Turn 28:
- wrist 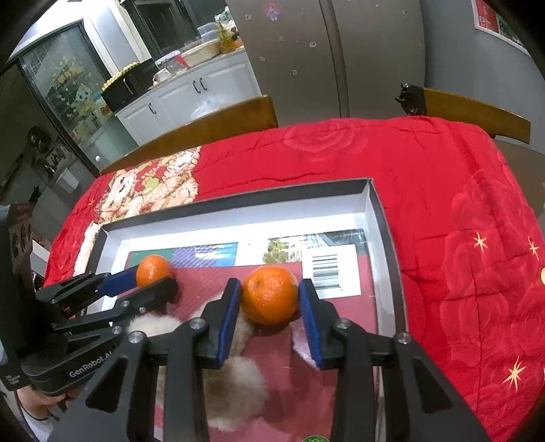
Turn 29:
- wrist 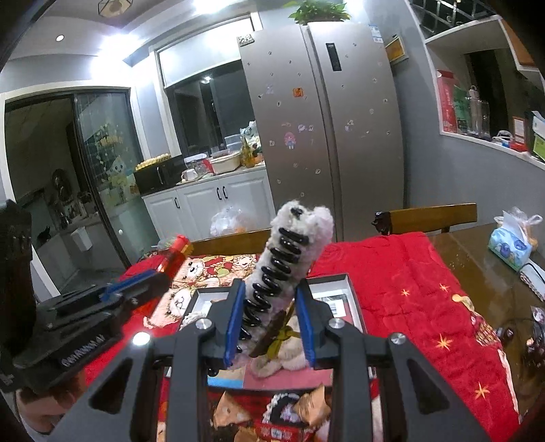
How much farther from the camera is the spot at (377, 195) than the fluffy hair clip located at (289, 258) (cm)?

111.0

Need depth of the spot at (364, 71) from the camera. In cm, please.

86.1

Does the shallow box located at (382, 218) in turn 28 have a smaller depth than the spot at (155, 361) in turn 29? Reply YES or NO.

NO

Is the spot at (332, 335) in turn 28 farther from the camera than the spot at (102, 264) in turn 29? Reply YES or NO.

NO

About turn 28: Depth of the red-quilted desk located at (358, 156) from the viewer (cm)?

20.0

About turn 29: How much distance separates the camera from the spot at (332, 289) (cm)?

37.5

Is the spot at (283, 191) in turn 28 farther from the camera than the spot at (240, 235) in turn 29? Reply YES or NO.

NO

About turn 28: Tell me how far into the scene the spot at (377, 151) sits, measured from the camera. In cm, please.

19.8

